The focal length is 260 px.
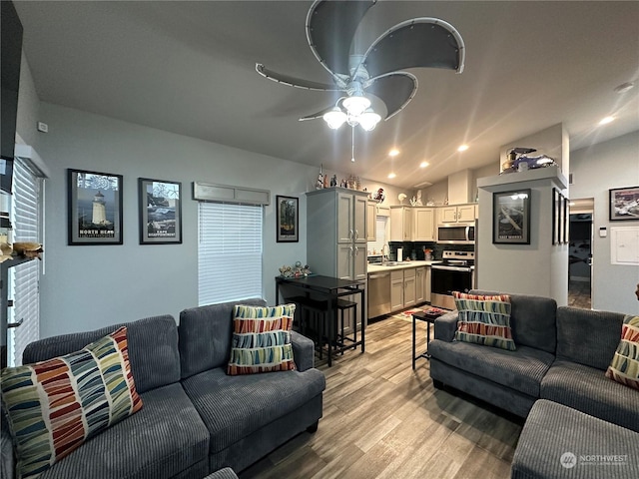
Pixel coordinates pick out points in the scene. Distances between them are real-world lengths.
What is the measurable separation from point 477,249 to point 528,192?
97 cm

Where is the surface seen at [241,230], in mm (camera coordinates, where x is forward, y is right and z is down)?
(3611, -1074, -130)

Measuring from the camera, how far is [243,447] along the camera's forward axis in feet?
5.13

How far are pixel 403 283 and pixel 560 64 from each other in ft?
11.9

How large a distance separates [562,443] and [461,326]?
121 cm

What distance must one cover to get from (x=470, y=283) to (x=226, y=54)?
5.10 metres

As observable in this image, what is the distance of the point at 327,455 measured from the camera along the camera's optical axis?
5.83ft

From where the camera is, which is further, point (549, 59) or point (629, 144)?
point (629, 144)

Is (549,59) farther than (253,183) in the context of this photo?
No

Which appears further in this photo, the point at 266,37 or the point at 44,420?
the point at 266,37

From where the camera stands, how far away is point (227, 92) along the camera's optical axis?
93.1 inches

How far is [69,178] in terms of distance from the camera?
2.36 metres

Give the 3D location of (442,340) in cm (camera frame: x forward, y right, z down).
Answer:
(257, 120, 99)

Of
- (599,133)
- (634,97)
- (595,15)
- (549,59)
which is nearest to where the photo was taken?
(595,15)

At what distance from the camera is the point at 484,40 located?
2059 millimetres

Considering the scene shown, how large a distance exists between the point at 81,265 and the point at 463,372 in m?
3.58

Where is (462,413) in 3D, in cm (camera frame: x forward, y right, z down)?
(218, 119, 144)

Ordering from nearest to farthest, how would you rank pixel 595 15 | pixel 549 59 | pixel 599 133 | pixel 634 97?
1. pixel 595 15
2. pixel 549 59
3. pixel 634 97
4. pixel 599 133

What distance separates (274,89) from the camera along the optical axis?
7.82 feet

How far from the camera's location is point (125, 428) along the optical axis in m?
1.35

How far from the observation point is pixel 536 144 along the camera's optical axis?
4.04 meters

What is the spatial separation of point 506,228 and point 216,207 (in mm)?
3729

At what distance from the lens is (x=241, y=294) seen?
361cm
